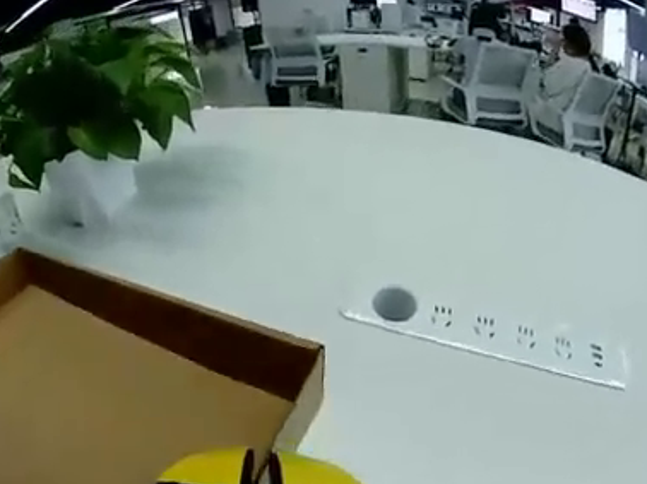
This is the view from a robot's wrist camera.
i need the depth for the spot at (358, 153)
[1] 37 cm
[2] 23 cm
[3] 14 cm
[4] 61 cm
[4]
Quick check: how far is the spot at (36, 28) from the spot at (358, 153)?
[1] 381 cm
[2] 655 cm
[2]
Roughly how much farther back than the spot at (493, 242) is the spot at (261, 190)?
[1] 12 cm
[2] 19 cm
[1]
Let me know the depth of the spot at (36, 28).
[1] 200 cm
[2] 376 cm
[2]
